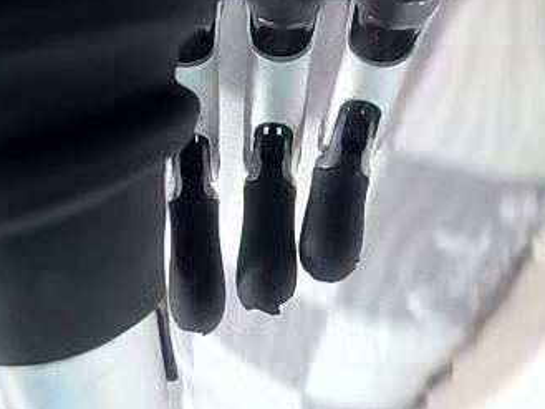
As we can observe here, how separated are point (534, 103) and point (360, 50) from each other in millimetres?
347

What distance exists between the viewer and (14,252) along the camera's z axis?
5.9 centimetres

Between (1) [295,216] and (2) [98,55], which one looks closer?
(2) [98,55]

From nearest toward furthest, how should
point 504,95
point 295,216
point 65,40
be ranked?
point 65,40, point 295,216, point 504,95

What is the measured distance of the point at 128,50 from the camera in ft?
0.193

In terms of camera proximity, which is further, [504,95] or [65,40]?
[504,95]

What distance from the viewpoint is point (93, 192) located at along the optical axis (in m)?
0.058

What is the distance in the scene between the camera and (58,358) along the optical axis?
7.2 centimetres

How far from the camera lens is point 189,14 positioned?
0.215 feet

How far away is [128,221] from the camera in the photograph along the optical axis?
68 mm

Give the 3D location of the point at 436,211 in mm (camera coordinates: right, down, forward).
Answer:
(139, 7, 451)

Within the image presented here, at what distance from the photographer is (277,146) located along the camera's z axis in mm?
143

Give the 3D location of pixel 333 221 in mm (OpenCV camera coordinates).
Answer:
(16, 5, 138)

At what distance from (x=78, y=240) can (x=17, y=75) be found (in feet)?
0.072

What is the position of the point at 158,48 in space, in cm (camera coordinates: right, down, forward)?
(-1.5, -2.0, 6.4)

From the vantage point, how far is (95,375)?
0.259ft

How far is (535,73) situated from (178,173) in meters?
0.382

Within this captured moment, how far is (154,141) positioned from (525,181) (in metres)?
0.427

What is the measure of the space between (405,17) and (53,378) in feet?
0.314

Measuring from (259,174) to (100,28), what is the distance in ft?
0.296

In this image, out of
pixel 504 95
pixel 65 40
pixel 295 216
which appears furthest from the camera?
pixel 504 95

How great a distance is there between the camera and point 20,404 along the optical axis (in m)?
0.079

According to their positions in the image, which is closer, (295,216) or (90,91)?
(90,91)
